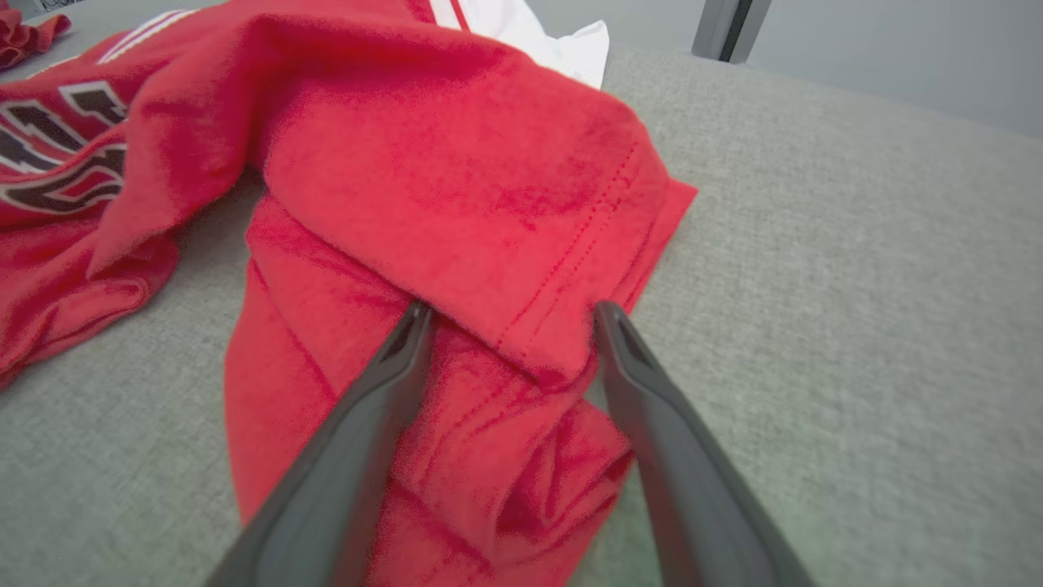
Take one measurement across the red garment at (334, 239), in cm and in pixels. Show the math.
Real size ≈ 12.7 cm
Edges: (230, 446), (442, 29)
Size in pixels = √((442 - 230)² + (446 - 29)²) = 468 px
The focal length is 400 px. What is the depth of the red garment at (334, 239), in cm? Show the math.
Depth = focal length · real size / size in pixels = 400 · 12.7 / 468 = 10.9 cm
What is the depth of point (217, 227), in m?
0.130
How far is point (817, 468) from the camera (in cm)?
8.5
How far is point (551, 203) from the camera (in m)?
0.114
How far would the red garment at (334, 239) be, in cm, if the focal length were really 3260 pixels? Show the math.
Depth = focal length · real size / size in pixels = 3260 · 12.7 / 468 = 88.5 cm
